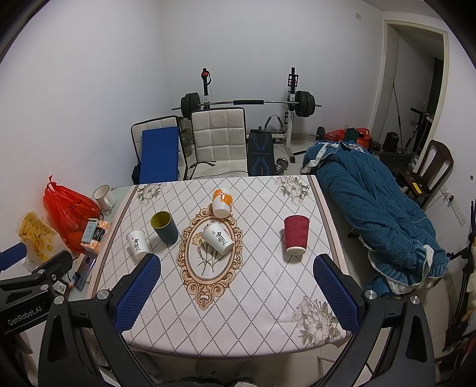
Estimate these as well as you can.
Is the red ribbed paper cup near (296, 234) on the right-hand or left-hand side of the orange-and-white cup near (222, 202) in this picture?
right
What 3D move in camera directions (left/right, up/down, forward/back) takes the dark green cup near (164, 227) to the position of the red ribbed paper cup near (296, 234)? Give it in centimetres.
right by 39.7; down by 2.2; forward by 0.5
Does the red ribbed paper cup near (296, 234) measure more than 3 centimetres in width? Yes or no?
yes
